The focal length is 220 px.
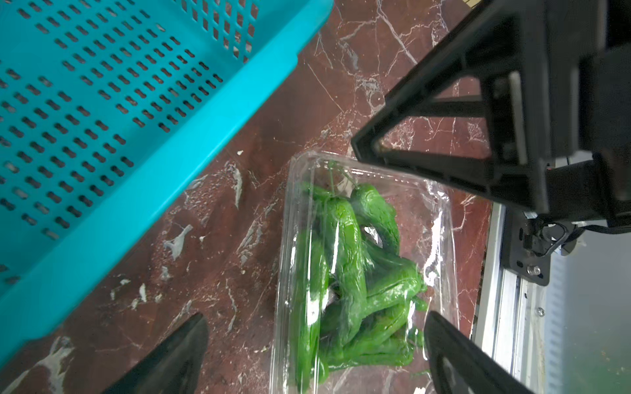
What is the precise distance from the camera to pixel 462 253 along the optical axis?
25.7 cm

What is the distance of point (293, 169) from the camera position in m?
0.204

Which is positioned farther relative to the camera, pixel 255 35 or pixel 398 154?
pixel 255 35

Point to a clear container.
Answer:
(438, 211)

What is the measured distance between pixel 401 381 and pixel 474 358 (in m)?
0.186

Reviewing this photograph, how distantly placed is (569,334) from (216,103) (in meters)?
0.458

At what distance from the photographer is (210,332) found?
16.9 centimetres

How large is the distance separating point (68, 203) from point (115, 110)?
0.071 meters

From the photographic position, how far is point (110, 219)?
7.7cm

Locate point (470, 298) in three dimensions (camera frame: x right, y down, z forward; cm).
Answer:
(17.6, 10.9, 24.9)

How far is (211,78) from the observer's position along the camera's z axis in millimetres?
199

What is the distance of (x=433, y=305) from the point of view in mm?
231

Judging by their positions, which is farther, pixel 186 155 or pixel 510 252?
pixel 510 252

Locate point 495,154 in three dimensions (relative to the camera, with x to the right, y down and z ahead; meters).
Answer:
(0.068, -0.015, 0.083)

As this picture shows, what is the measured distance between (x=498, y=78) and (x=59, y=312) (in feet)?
0.503

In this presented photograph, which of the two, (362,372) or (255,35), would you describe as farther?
(362,372)

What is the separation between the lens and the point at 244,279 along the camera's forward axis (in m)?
0.182

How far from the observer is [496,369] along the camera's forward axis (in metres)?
0.064
